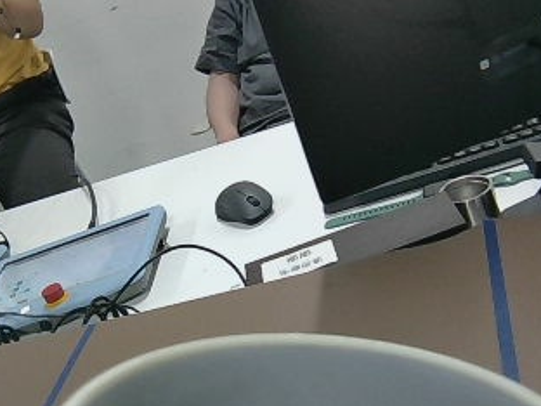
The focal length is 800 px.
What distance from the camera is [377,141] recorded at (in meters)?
0.752

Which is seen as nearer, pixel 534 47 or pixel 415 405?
pixel 415 405

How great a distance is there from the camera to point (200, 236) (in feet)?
3.763

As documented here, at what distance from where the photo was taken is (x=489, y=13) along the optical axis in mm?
728

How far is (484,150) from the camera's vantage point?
976 mm

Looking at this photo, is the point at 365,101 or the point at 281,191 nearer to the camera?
the point at 365,101

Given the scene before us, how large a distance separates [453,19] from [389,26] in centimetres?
5.9

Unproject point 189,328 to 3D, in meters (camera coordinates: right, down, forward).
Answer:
(-0.074, 0.116, 0.729)

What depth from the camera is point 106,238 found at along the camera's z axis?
119.0cm

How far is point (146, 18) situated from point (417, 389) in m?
2.611

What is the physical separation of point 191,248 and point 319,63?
0.475 meters

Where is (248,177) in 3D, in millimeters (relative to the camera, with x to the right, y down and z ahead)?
(-34, -39, 1267)

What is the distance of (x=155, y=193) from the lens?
53.83 inches

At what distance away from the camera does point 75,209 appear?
4.765 feet

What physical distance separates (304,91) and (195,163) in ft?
2.350

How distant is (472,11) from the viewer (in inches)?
28.47

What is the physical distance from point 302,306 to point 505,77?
28.3cm

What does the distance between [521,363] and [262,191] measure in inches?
25.35

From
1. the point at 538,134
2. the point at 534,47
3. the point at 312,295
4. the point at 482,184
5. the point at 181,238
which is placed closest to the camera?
the point at 312,295

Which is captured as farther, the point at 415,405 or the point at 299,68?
the point at 299,68

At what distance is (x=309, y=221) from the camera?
41.88 inches

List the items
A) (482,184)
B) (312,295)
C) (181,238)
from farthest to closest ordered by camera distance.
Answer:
(181,238) → (482,184) → (312,295)

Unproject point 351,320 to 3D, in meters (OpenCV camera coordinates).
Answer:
(0.065, 0.095, 0.646)
